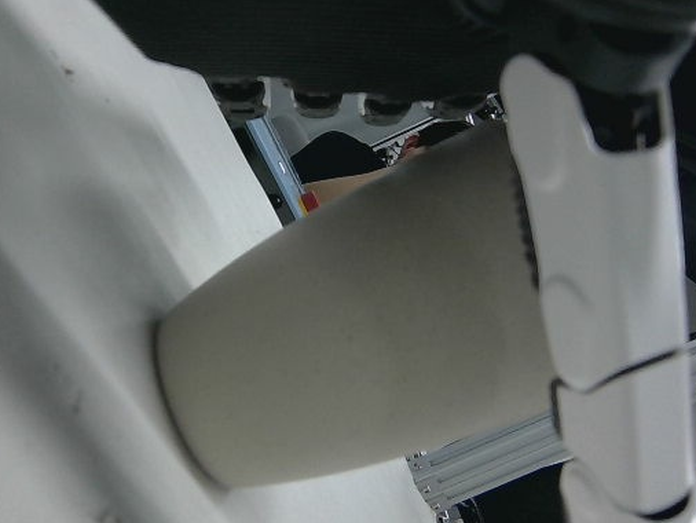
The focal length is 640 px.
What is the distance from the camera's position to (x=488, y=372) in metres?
0.130

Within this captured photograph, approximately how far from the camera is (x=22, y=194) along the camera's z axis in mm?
133

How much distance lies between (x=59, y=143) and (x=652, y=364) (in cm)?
14.6

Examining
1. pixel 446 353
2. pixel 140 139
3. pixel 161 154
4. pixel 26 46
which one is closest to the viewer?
pixel 446 353

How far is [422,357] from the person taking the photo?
13.1 cm

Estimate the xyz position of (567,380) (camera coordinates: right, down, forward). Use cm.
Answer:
(3.3, 1.8, 9.7)

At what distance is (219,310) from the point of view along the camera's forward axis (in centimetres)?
15.0

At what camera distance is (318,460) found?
149 mm

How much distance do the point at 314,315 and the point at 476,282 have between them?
0.035 meters

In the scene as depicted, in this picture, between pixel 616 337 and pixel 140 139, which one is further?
pixel 140 139

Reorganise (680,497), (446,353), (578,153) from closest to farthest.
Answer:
1. (578,153)
2. (680,497)
3. (446,353)

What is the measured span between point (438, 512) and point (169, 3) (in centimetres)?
78.7

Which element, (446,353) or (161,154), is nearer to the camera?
(446,353)

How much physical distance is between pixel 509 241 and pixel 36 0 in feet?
0.537

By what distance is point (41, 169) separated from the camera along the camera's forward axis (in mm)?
147

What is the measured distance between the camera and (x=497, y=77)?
3.72 inches

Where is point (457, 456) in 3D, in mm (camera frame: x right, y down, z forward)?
(120, 215, 713)

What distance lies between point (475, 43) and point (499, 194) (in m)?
0.045

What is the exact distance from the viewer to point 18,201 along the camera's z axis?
13.0 cm

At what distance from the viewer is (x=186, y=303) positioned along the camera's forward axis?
6.36 inches

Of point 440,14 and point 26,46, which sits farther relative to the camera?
point 26,46

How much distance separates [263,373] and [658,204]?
0.091m

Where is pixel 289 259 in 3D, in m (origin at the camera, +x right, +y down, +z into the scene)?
(-0.013, 0.000, 0.143)
